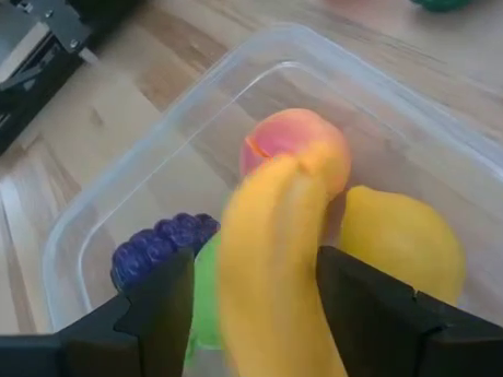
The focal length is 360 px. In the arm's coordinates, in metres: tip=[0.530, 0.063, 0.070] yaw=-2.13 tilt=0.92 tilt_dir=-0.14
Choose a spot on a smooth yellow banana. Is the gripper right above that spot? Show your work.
Smooth yellow banana: at (281, 272)
Where the gripper would land: (256, 259)
Offset right in the picture ≈ 0.006 m
Offset up in the picture ≈ -0.003 m
Picture right, in the arm's axes = (cos(yaw), sin(yaw)) = (cos(-2.13), sin(-2.13)) = (-0.531, -0.848)
Picture up, in the arm's axes = (-sin(yaw), cos(yaw)) = (0.848, -0.531)
Move = offset right · picture right + offset up · picture up = 0.006 · (-0.531, -0.848) + (-0.003) · (0.848, -0.531) = (-0.006, -0.003) m
Target = tip + move = (0.530, 0.063) + (-0.006, -0.003) = (0.524, 0.060) m
Length of the move = √((-0.006)² + (-0.003)²) = 0.007 m
Lined up (within 0.02 m)? 0.007 < 0.02, so yes
